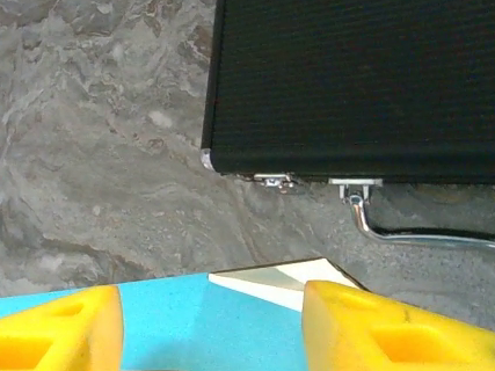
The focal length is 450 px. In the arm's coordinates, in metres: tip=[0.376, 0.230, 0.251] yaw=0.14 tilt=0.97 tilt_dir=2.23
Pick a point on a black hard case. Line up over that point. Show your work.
Black hard case: pixel (403, 17)
Going straight down, the gripper lands at: (273, 303)
Error right in the picture ~ 0.021 m
Error up in the picture ~ 0.151 m
Picture right, in the arm's axes = (cos(yaw), sin(yaw)) = (cos(0.14), sin(0.14)) = (0.990, 0.140)
Picture up, in the arm's axes = (-sin(yaw), cos(yaw)) = (-0.140, 0.990)
Move = error right * picture right + error up * picture up = 0.021 * (0.990, 0.140) + 0.151 * (-0.140, 0.990) = (0.000, 0.152) m
Goal = tip + move = (0.376, 0.230) + (0.000, 0.152) = (0.376, 0.382) m
Length of the move = sqrt(0.000**2 + 0.152**2) = 0.152 m
Lined up before moving (within 0.02 m)? 0.152 >= 0.02, so no
